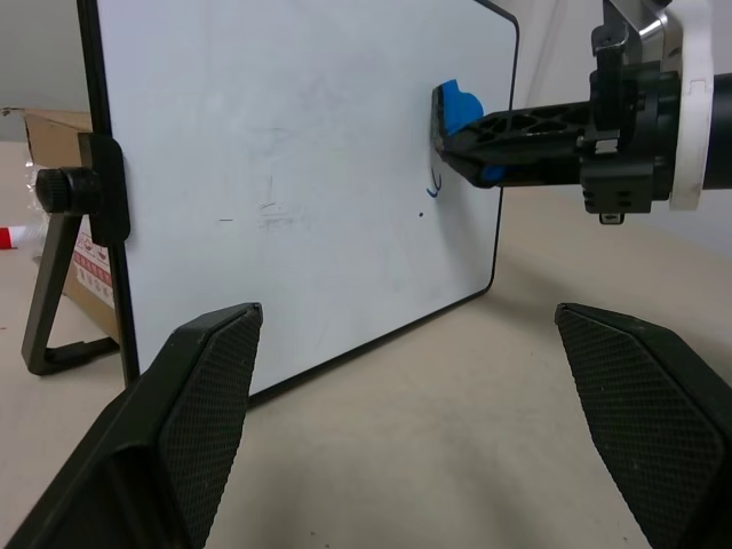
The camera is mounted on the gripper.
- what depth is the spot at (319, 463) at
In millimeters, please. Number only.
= 183
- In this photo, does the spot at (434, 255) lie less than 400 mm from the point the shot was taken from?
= yes
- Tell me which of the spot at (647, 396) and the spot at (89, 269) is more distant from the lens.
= spot at (89, 269)
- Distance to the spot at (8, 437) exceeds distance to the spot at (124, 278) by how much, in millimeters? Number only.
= 27
